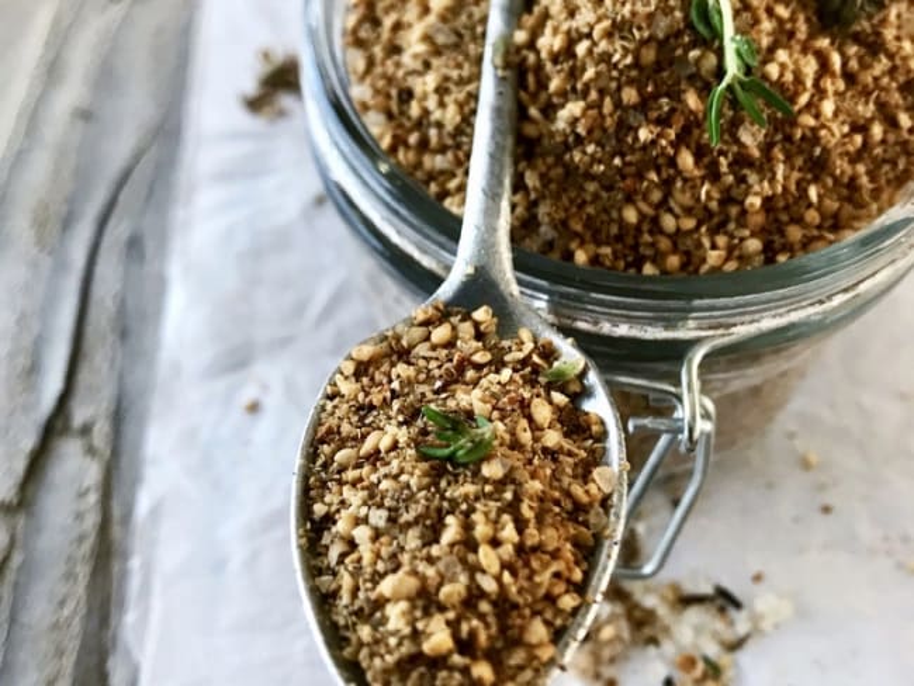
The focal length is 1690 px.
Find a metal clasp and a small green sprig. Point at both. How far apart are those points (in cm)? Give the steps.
Metal clasp: at (664, 447), depth ≈ 21.5 cm
Small green sprig: at (459, 437), depth ≈ 18.2 cm
Gap in the image plane ≈ 2.6 cm
Depth gap = 21.5 - 18.2 = 3.3 cm
Straight-line distance = √(gap in the image plane² + depth gap²) = √(2.6² + 3.3²) = 4.2 cm
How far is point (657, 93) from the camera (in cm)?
19.8
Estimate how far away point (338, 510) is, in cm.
18.7
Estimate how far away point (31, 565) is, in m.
0.236
